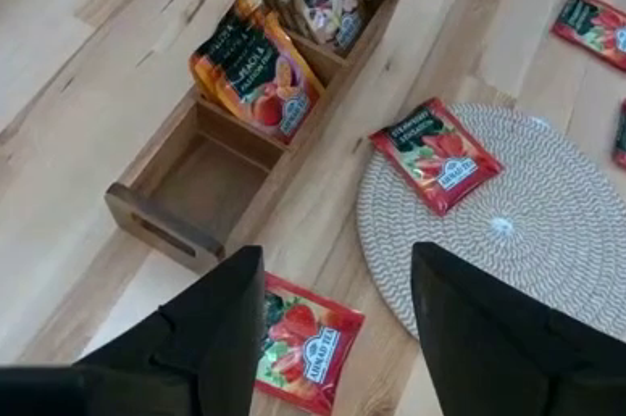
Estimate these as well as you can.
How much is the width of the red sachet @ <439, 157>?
68mm.
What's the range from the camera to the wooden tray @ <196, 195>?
339mm.
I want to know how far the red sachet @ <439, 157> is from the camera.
363mm.
